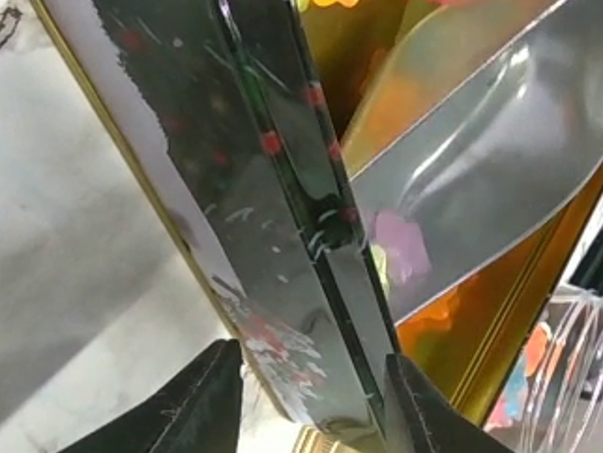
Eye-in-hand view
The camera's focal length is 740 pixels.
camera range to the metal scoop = 22.6 cm
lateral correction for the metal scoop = right
